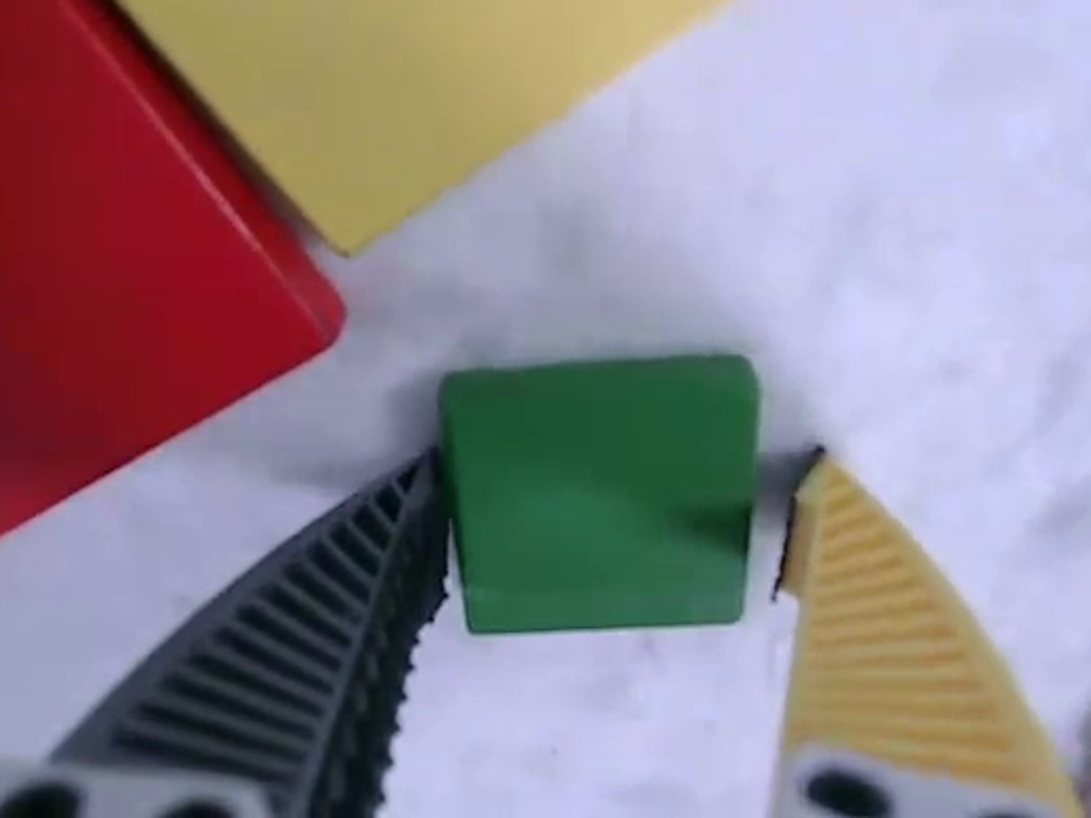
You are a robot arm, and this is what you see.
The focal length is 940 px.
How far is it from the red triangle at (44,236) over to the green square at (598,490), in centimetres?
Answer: I'd say 6.5 centimetres.
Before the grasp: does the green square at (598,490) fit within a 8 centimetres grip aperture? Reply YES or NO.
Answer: YES.
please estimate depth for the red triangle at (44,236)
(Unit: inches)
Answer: I'd estimate 3.7 inches.
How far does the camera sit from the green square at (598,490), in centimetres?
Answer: 10.9 centimetres, roughly.
